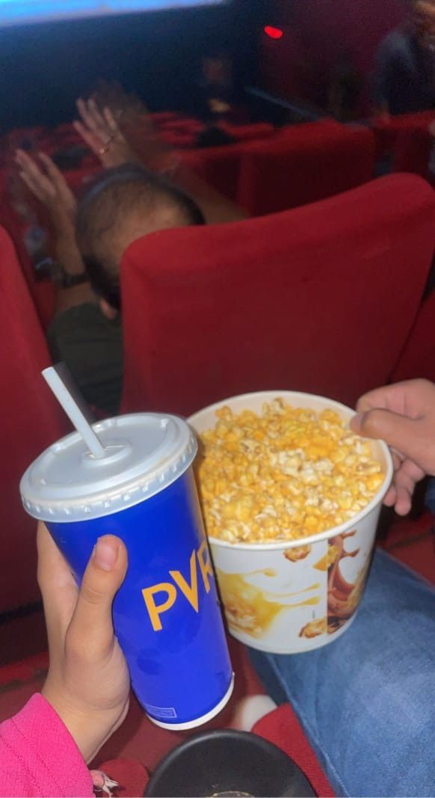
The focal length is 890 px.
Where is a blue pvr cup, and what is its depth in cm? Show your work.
Pixel: (155, 550)
Edges: (97, 423), (202, 722)
Size in the image = sqrt((202 - 97)**2 + (722 - 423)**2) = 317 px
Real size ~ 18.6 cm
Depth = focal length * real size / size in the image = 890 * 18.6 / 317 = 52.2 cm
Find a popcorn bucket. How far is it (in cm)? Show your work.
Pixel: (296, 568)
Edges: (291, 652), (303, 393)
Size in the image = sqrt((303 - 291)**2 + (652 - 393)**2) = 259 px
Real size ~ 18.6 cm
Depth = focal length * real size / size in the image = 890 * 18.6 / 259 = 63.9 cm
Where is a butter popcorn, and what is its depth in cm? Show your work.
Pixel: (282, 473)
Edges: (199, 481), (380, 465)
Size in the image = sqrt((380 - 199)**2 + (481 - 465)**2) = 182 px
Real size ~ 13.7 cm
Depth = focal length * real size / size in the image = 890 * 13.7 / 182 = 67.0 cm
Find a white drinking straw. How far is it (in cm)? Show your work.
Pixel: (73, 412)
Edges: (46, 369), (102, 457)
Size in the image = sqrt((102 - 46)**2 + (457 - 369)**2) = 104 px
Real size ~ 5.8 cm
Depth = focal length * real size / size in the image = 890 * 5.8 / 104 = 49.6 cm
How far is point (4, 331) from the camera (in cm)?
66.9
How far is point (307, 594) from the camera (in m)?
0.641
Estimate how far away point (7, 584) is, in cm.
85.4
